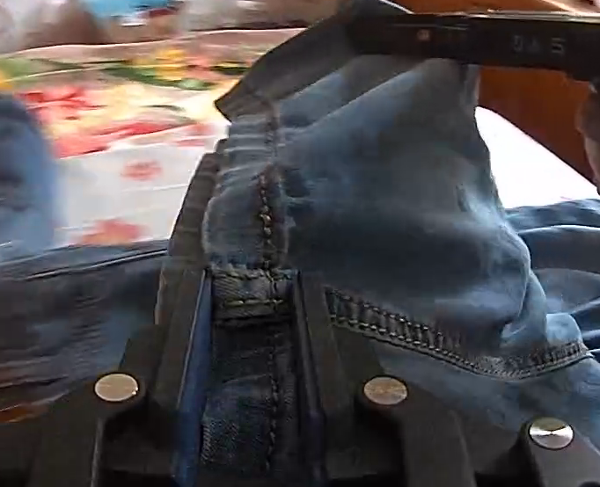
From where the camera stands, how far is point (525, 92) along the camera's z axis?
165.9cm

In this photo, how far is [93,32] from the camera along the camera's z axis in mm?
1960

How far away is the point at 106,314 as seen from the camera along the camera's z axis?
0.278m

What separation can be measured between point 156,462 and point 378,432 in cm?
3.1

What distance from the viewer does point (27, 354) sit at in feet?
0.835

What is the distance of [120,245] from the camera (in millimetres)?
296

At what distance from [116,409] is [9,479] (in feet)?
0.061

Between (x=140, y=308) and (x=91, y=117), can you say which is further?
(x=91, y=117)

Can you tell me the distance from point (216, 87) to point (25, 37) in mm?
1121

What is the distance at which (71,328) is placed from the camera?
26.9 centimetres

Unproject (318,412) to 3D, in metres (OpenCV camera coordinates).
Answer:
(0.003, 0.025, 0.078)

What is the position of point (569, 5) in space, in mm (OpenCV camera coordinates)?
(885, -718, 1465)

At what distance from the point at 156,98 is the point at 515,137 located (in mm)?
877

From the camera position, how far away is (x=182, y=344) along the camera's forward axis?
87 mm

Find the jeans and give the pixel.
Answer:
(407, 199)

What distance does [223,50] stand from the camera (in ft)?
4.886

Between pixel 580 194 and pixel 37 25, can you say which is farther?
pixel 37 25

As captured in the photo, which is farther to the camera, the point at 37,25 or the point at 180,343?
the point at 37,25
